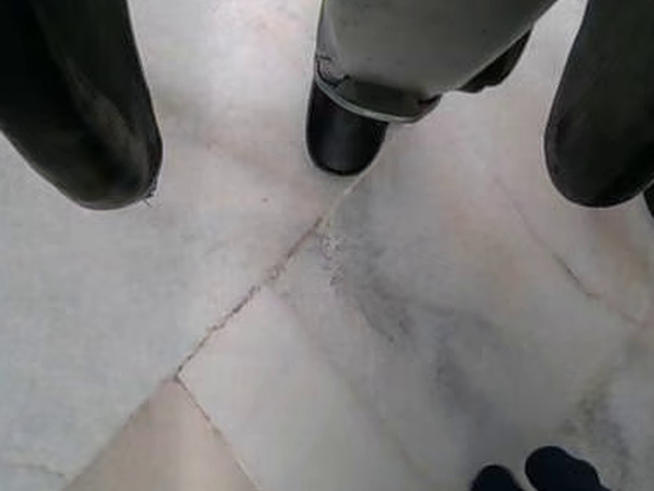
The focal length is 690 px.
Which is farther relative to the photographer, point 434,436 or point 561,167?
point 434,436

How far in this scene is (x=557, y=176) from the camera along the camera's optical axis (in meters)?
0.104

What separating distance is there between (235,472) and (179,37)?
0.374 m

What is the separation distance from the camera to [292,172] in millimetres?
597

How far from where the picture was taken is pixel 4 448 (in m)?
0.579

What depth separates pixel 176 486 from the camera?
0.582 m

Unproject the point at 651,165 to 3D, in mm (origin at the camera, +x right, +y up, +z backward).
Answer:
(41, 10, -87)

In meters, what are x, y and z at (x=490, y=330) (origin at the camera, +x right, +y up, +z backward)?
(0.139, -0.073, -0.593)

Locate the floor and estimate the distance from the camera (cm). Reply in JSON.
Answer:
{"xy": [222, 380], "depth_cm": 58.6}

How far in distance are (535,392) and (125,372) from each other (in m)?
0.347

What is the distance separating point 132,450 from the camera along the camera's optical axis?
582mm

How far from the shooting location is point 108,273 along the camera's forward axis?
0.588 metres

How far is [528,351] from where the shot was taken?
1.946 feet

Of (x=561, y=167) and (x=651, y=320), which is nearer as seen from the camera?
(x=561, y=167)

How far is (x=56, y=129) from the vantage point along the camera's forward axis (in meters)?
0.074

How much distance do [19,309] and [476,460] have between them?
1.327 ft

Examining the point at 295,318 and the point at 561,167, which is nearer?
the point at 561,167

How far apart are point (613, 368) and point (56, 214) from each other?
494mm
